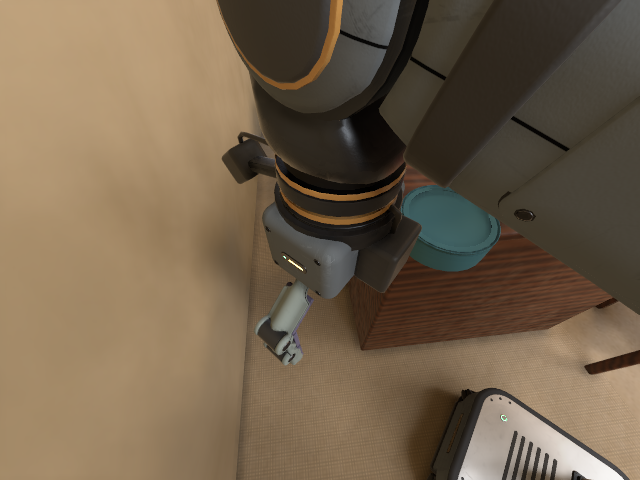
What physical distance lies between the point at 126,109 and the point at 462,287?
926mm

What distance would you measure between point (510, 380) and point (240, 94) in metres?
2.121

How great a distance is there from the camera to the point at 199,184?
821mm

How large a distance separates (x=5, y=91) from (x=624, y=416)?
1.988 m

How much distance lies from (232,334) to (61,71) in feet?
3.008

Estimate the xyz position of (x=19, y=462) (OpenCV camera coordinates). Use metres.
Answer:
(-0.321, 0.238, 0.269)

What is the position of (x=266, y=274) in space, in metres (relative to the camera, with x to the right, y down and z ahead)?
(-0.310, 0.200, 1.459)

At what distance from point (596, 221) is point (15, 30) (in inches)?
21.65

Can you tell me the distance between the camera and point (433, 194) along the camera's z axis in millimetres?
523

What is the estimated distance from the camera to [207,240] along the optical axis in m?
0.848

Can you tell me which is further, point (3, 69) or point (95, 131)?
point (95, 131)

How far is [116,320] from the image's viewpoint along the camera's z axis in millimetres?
421

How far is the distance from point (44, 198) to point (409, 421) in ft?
4.204

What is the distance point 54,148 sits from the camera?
338mm

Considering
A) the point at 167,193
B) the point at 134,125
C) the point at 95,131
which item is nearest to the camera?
the point at 95,131

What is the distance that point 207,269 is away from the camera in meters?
0.827

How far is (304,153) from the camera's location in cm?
9.1

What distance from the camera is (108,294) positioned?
408mm

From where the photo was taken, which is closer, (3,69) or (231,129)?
(3,69)

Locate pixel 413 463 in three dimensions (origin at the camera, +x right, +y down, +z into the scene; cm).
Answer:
(35.2, 84.1, 94.9)

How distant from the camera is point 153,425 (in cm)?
49.1

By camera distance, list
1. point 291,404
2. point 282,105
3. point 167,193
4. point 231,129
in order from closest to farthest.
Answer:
point 282,105 < point 167,193 < point 291,404 < point 231,129

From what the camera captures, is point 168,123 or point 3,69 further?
point 168,123
